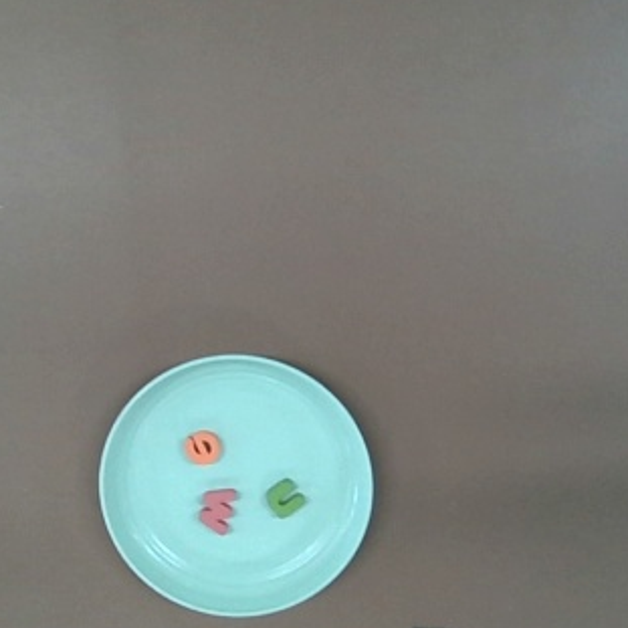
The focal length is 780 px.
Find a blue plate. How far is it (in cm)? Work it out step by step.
Location: (281, 425)
Edges: (99, 485), (372, 485)
Size in the image = 372 - 99 = 273 px
Actual size ~ 19.8 cm
Distance from the camera = focal length * actual size / size in the image = 780 * 19.8 / 273 = 56.6 cm
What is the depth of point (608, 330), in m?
0.555
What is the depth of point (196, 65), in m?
0.540
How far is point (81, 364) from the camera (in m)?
0.581
